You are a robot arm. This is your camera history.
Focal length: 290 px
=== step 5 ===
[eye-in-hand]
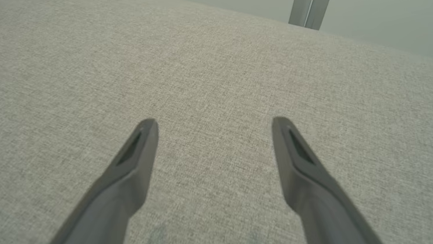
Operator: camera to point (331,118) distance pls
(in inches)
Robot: About 8.3 in
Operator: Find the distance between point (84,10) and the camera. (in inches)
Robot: About 12.1 in
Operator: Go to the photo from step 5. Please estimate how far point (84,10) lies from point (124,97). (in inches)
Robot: About 6.6 in
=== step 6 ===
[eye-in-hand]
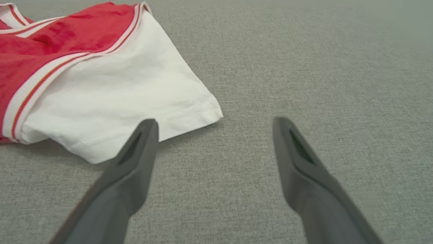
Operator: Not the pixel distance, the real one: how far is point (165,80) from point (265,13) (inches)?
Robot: About 8.4 in
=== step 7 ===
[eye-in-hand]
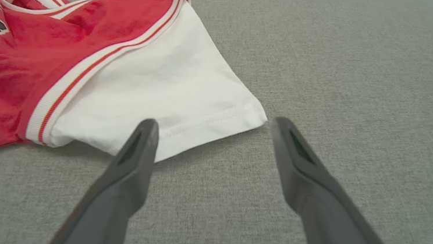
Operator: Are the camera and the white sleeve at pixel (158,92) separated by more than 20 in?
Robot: No
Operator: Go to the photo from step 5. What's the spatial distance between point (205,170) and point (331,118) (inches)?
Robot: About 4.0 in
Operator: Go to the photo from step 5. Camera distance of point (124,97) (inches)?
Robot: About 8.3 in
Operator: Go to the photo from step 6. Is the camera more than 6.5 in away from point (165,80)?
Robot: Yes
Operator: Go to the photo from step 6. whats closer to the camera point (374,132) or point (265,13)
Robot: Point (374,132)
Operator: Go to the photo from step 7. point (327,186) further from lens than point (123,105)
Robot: No
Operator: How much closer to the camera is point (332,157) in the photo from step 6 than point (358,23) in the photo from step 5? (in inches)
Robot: 12.5 in
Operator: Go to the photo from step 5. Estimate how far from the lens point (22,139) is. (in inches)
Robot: About 6.9 in
